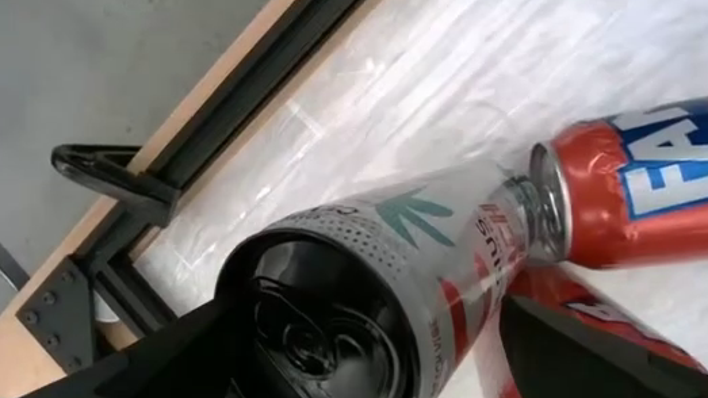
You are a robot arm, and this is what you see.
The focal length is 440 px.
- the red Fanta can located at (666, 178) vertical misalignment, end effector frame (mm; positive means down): -22
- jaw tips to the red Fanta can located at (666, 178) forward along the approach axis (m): 0.058
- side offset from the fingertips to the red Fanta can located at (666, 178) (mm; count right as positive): 113
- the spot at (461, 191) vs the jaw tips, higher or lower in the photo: higher
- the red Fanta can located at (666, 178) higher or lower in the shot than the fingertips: higher
